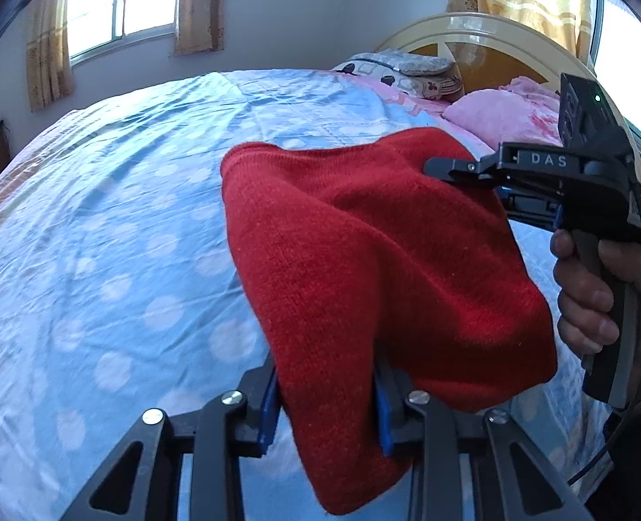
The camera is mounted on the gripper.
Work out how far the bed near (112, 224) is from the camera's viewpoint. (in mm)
In this image, the depth of the bed near (112, 224) is roughly 215 millimeters.
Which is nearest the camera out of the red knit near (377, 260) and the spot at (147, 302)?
Comparing the red knit near (377, 260) and the spot at (147, 302), the smaller distance from the camera belongs to the red knit near (377, 260).
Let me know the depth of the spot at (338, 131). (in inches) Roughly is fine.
From the viewpoint of this photo, the spot at (338, 131) is 16 inches away.
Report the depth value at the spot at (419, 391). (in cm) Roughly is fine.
Along the camera's viewing axis, the spot at (419, 391) is 7 centimeters out.
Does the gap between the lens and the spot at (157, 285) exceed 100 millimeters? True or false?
true
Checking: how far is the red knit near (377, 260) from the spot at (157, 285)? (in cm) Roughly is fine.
The segment joining the red knit near (377, 260) and the spot at (157, 285) has a length of 16 centimeters.
